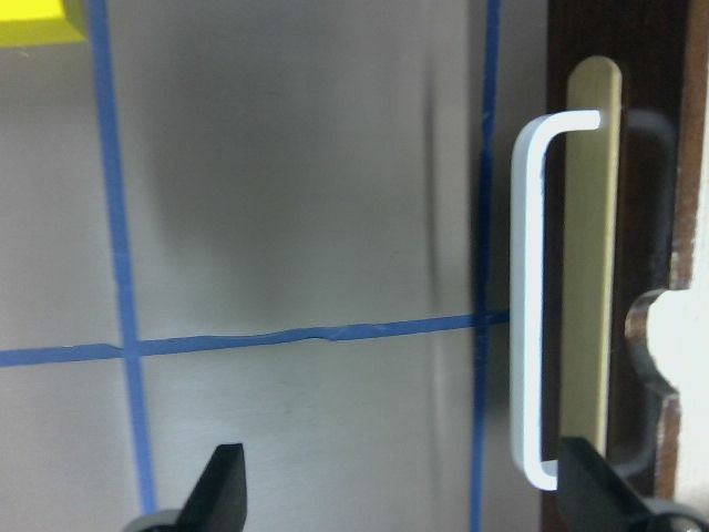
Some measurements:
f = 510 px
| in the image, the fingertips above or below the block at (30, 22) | below |
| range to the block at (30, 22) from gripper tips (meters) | 0.263 |
